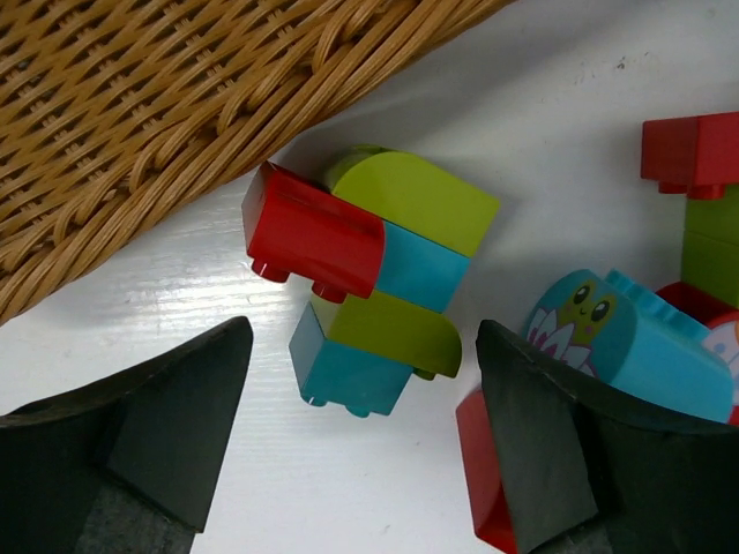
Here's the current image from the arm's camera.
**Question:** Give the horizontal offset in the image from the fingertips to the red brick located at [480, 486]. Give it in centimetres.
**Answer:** Right by 3.7 cm

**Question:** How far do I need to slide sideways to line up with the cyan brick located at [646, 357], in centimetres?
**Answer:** Right by 7.2 cm

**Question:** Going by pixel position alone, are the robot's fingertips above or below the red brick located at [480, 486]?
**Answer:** Above

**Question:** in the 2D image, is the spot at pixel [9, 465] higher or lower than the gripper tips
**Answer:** Lower

